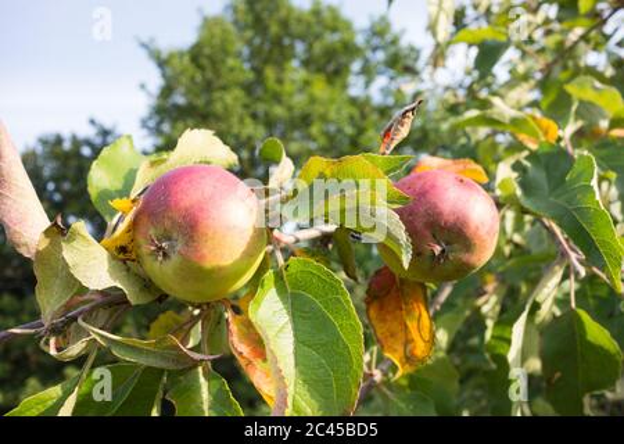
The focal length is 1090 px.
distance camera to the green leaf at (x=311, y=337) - 0.485 m.
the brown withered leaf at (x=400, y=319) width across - 0.030 m.
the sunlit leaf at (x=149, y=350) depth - 0.482 m.
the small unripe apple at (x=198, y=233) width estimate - 0.062 m.
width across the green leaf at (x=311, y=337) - 0.042 m.
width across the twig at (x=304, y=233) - 0.006 m.
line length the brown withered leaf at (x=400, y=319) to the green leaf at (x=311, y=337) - 0.102 m.
